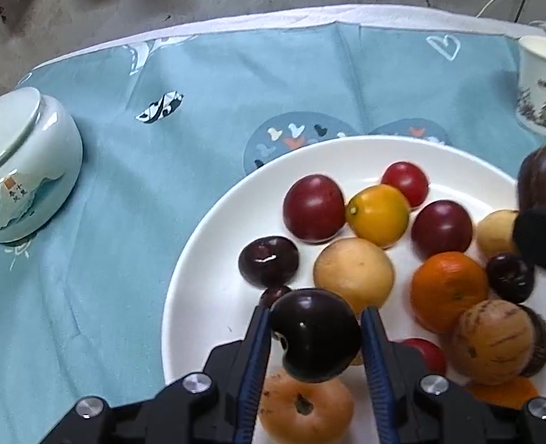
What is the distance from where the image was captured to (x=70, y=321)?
212 mm

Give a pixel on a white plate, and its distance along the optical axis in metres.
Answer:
(209, 298), 0.203 metres

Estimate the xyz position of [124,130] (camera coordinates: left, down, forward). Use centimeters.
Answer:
(14.0, -8.4, 31.2)

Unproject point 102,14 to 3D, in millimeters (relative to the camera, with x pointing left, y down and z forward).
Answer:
(472, -544, 773)

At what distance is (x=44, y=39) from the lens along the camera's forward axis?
0.790 m

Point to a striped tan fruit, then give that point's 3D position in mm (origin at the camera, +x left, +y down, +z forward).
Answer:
(492, 342), at (-93, 53, 129)

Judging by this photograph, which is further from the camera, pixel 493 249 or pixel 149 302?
pixel 149 302

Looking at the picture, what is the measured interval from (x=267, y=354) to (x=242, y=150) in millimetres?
206

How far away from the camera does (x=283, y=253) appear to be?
0.651ft

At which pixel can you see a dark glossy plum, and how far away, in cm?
(315, 342), 10.8 cm

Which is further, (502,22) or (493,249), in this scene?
(502,22)

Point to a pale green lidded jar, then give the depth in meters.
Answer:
(15, 168), 0.218 meters

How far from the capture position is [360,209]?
0.650 ft

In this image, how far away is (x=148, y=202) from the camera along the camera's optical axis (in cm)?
26.2

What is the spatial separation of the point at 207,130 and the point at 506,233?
24.2 centimetres

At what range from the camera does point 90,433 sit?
0.059 meters

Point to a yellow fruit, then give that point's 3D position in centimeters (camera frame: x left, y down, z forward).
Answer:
(378, 215), at (-5.9, -0.4, 19.6)

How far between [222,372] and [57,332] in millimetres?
185

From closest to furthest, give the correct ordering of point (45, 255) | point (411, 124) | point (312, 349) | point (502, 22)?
1. point (312, 349)
2. point (45, 255)
3. point (411, 124)
4. point (502, 22)

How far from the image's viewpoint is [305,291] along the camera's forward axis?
118 millimetres

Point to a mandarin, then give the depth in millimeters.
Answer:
(449, 290), 165 millimeters

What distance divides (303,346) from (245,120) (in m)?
0.235

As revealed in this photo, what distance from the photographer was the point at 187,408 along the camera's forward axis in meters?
0.070
